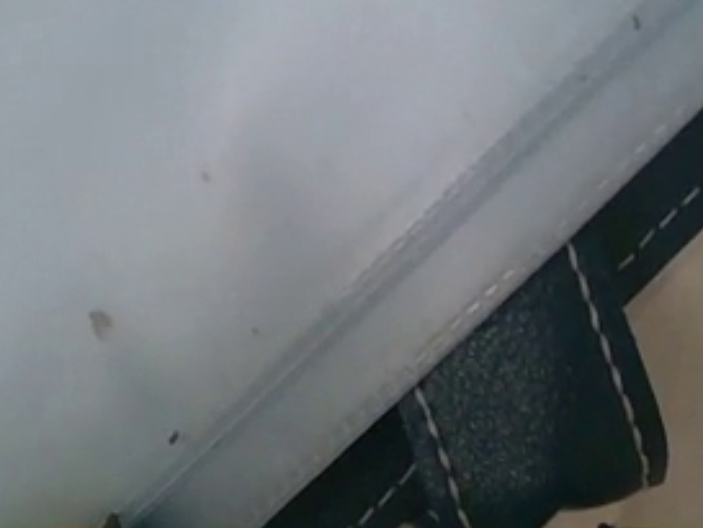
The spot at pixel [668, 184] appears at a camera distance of 10 cm.
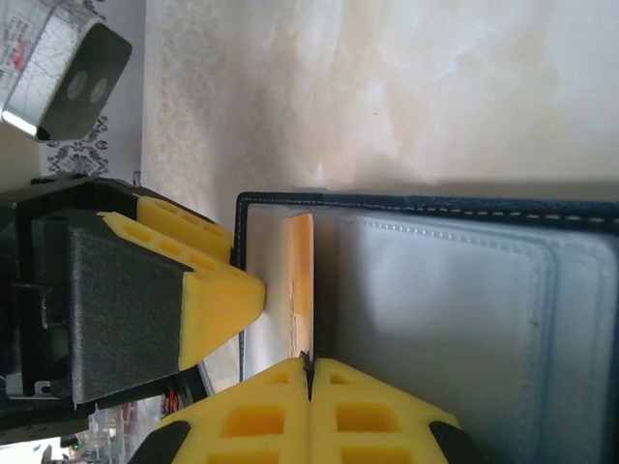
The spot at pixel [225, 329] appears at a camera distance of 14 cm.
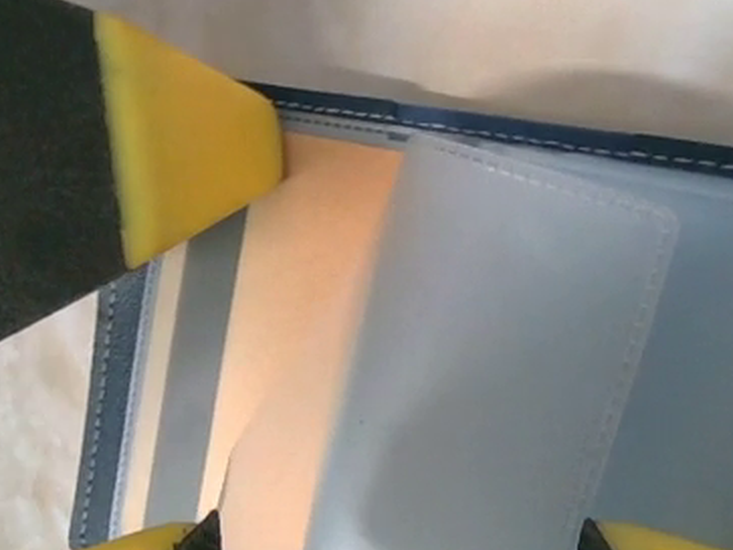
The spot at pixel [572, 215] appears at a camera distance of 11 cm.
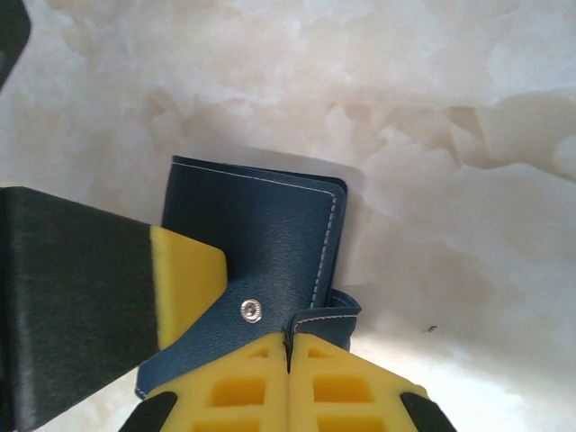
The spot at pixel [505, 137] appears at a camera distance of 12 cm.
